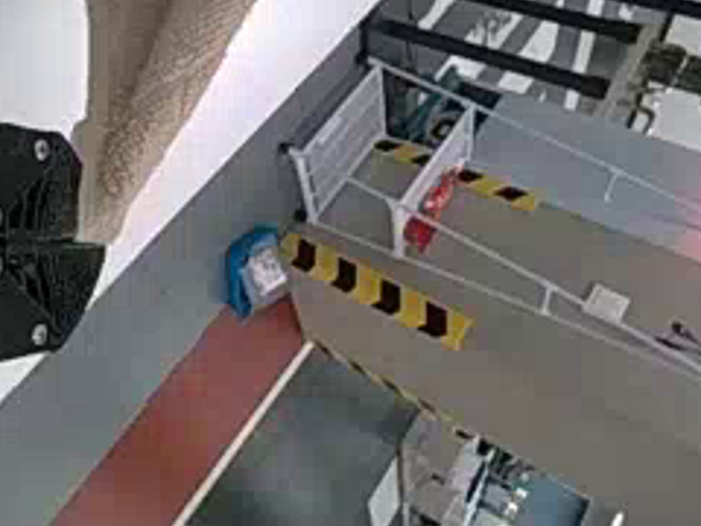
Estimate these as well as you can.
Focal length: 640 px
The range from the camera to the spot at (197, 244) is 2.05 meters.
The range from the camera to the spot at (530, 492) is 11.49 meters.
The range from the camera to the spot at (606, 343) is 2.18 meters.
The range from the camera to the spot at (413, 68) is 2.83 meters.
The range from the camera to the spot at (401, 454) is 7.01 meters.
The range from the camera to the spot at (287, 130) is 2.23 meters.
The vector from the spot at (559, 45) to the spot at (530, 492) has a length of 8.57 meters.
By my estimate, the spot at (559, 45) is 5.43 meters from the camera.
